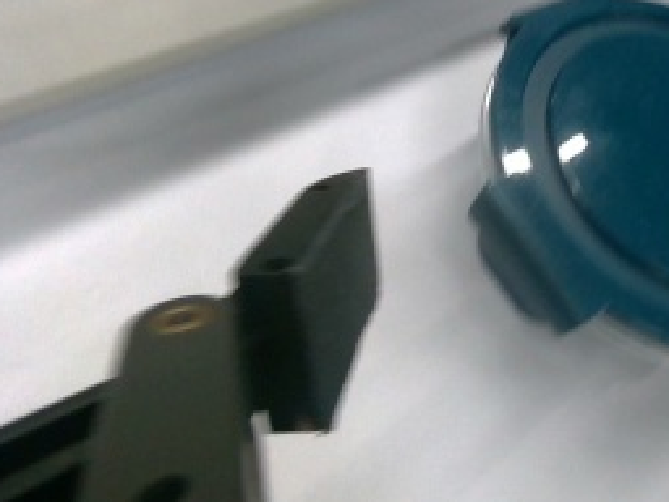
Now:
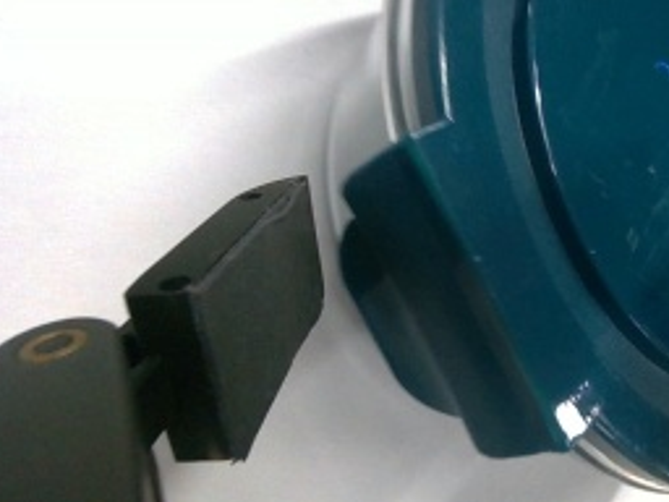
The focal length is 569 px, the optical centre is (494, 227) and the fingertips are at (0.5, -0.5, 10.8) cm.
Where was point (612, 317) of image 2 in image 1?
[635, 269]
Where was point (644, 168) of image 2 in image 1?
[658, 182]
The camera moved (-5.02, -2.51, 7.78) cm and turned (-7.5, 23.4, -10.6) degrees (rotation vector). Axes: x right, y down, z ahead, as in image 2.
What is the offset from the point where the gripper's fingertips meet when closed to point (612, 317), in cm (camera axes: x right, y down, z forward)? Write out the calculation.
Match in image 1: (635, 269)
Lens distortion: small
With the camera's turn undone = (635, 269) rotated by (7.5, -23.4, 10.6) degrees = (397, 197)
Disparity in x = 397 - 612 = -215 px
Pixels from centre = 397 - 494 = -97 px
Depth = (focal length * move right - pixels from centre * move ahead) / disparity = (569 * (-5.02) - (-97) * 7.78) / (-215) = (-2856.38 - (-754.66)) / (-215) = -2101.72 / (-215) = 9.8 cm
Right of the camera = (x - centre x) * depth / focal length = (612 - 494) * 9.8 / 569 = 2.0 cm
Down from the camera = (y - centre y) * depth / focal length = (317 - 227) * 9.8 / 569 = 1.6 cm
From the fingertips = (right, down, depth) - fingertips = (2.0, 1.6, 9.8) - (0.5, -0.5, 10.8) = (1.5, 2.1, -1.0) cm
Between the fingers? maybe
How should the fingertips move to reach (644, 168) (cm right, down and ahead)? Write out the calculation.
Match in image 1: (658, 182)
Lens distortion: small
With the camera's turn undone = (658, 182) rotated by (7.5, -23.4, 10.6) degrees = (435, 117)
Disparity in x = 435 - 644 = -209 px
Pixels from centre = 435 - 494 = -59 px
Depth = (focal length * move right - pixels from centre * move ahead) / disparity = (569 * (-5.02) - (-59) * 7.78) / (-209) = (-2856.38 - (-459.02)) / (-209) = -2397.36 / (-209) = 11.5 cm
Right of the camera = (x - centre x) * depth / focal length = (644 - 494) * 11.5 / 569 = 3.0 cm
Down from the camera = (y - centre y) * depth / focal length = (168 - 227) * 11.5 / 569 = -1.2 cm
From the fingertips = (right, down, depth) - fingertips = (3.0, -1.2, 11.5) - (0.5, -0.5, 10.8) = (2.5, -0.7, 0.7) cm
Between the fingers? maybe
